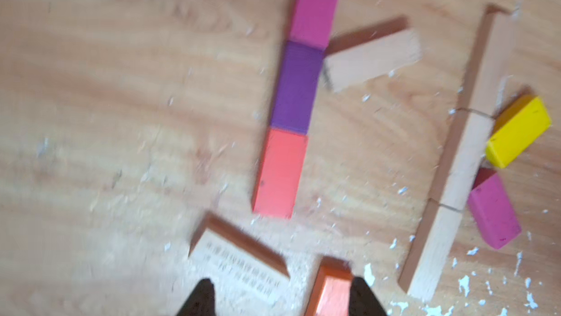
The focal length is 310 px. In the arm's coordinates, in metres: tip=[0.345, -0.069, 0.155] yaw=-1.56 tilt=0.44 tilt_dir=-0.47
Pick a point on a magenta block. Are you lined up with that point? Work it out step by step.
Magenta block: at (492, 211)
Spot straight below the gripper: (242, 175)
Error right in the image ≈ 0.209 m
Error up in the image ≈ -0.037 m
Image right, in the arm's axes = (cos(yaw), sin(yaw)) = (cos(-1.56), sin(-1.56)) = (0.011, -1.000)
Image up, in the arm's axes = (-sin(yaw), cos(yaw)) = (1.000, 0.011)
Move = error right · image right + error up · image up = 0.209 · (0.011, -1.000) + (-0.037) · (1.000, 0.011) = (-0.035, -0.209) m
Goal = tip + move = (0.345, -0.069) + (-0.035, -0.209) = (0.310, -0.278) m
Distance to move = √((-0.035)² + (-0.209)²) = 0.212 m
Lined up (within 0.02 m)? 0.212 ≥ 0.02, so no
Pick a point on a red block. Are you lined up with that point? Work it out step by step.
Red block: at (281, 173)
Spot straight below the gripper: (242, 175)
Error right in the image ≈ 0.027 m
Error up in the image ≈ 0.003 m
Image right, in the arm's axes = (cos(yaw), sin(yaw)) = (cos(-1.56), sin(-1.56)) = (0.011, -1.000)
Image up, in the arm's axes = (-sin(yaw), cos(yaw)) = (1.000, 0.011)
Move = error right · image right + error up · image up = 0.027 · (0.011, -1.000) + 0.003 · (1.000, 0.011) = (0.003, -0.027) m
Goal = tip + move = (0.345, -0.069) + (0.003, -0.027) = (0.348, -0.096) m
Distance to move = √(0.003² + (-0.027)²) = 0.027 m
Lined up (within 0.02 m)? 0.027 ≥ 0.02, so no
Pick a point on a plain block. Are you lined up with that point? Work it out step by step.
Plain block: at (371, 59)
Spot straight below the gripper: (242, 175)
Error right in the image ≈ 0.095 m
Error up in the image ≈ 0.080 m
Image right, in the arm's axes = (cos(yaw), sin(yaw)) = (cos(-1.56), sin(-1.56)) = (0.011, -1.000)
Image up, in the arm's axes = (-sin(yaw), cos(yaw)) = (1.000, 0.011)
Move = error right · image right + error up · image up = 0.095 · (0.011, -1.000) + 0.080 · (1.000, 0.011) = (0.081, -0.094) m
Goal = tip + move = (0.345, -0.069) + (0.081, -0.094) = (0.426, -0.163) m
Distance to move = √(0.081² + (-0.094)²) = 0.124 m
Lined up (within 0.02 m)? 0.124 ≥ 0.02, so no
